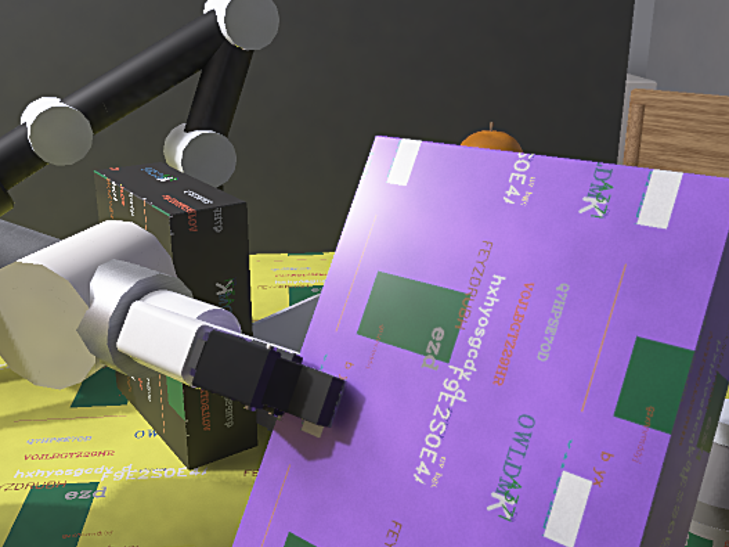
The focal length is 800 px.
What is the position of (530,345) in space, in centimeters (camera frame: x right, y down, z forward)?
(6.1, 2.6, 29.3)

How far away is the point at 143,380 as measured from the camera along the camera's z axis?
66.8 cm

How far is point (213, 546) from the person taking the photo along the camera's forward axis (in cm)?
53.7

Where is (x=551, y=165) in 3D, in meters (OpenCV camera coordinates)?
(0.073, -0.042, 0.308)

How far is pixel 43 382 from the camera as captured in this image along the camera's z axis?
0.475 metres

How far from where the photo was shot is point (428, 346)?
0.316 meters

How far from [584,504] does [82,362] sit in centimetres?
30.5

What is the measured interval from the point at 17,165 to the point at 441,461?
55.7 centimetres

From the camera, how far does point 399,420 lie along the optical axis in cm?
31.4

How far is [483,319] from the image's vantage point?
1.005 ft

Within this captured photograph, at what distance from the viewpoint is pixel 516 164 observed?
0.317 m

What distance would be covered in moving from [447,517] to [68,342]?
0.865ft

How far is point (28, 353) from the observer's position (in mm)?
471

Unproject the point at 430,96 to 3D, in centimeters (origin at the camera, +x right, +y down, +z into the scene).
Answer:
(8.8, -23.2, 103.8)

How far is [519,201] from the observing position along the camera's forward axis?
312 mm
